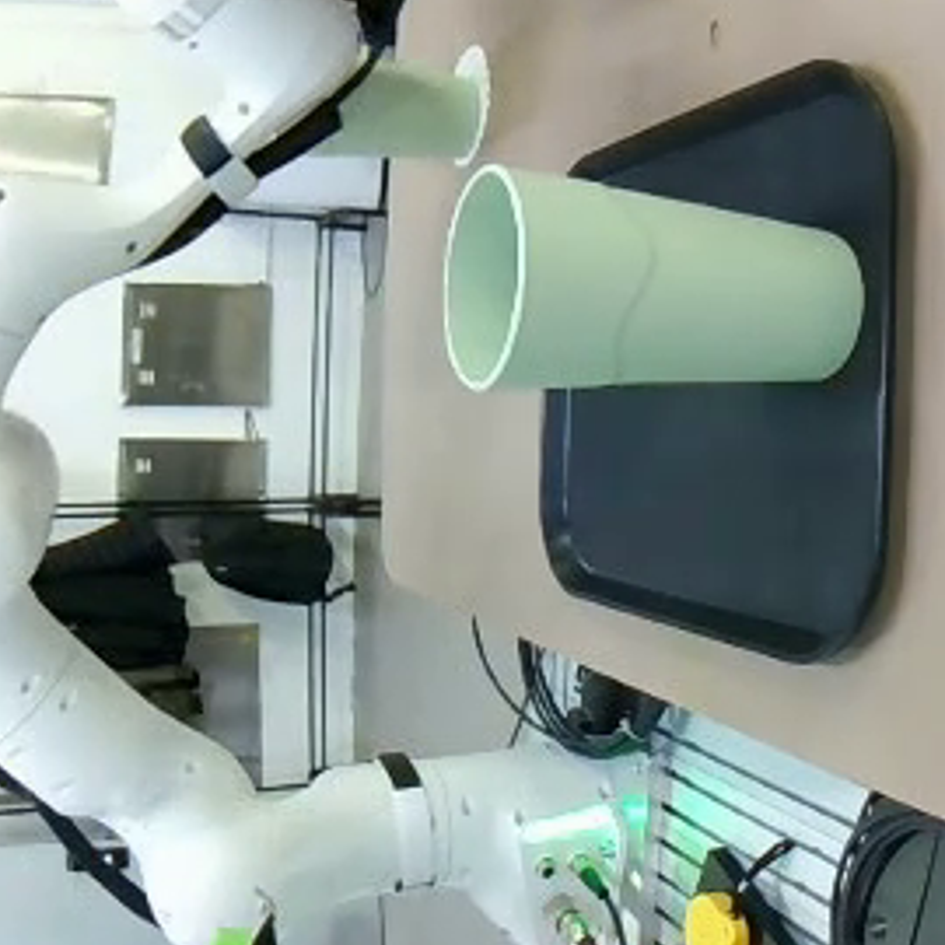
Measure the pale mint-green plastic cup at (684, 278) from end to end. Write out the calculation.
True size ≈ 17.1 cm
Opposite edges: (446, 278), (859, 278)
Size in pixels = 859 − 446 = 413 px
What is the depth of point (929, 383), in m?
0.480
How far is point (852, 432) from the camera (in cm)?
52.7
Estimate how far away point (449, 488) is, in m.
0.998
